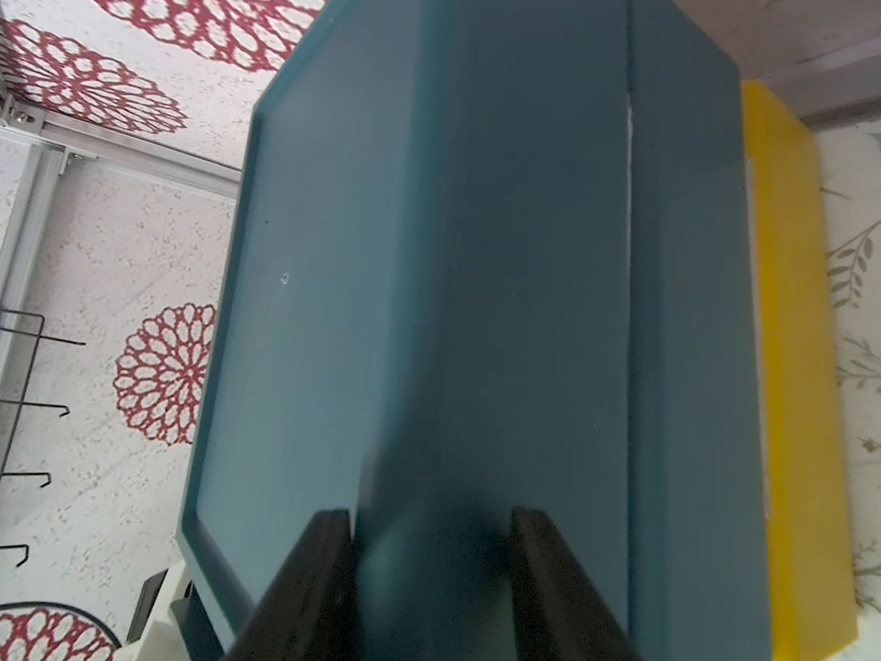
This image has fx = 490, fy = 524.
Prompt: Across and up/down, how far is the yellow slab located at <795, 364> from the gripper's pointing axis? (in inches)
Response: right by 5.3 inches / down by 1.0 inches

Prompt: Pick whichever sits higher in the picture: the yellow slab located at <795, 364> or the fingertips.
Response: the yellow slab located at <795, 364>

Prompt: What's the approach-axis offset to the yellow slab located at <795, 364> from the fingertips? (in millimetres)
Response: 86 millimetres

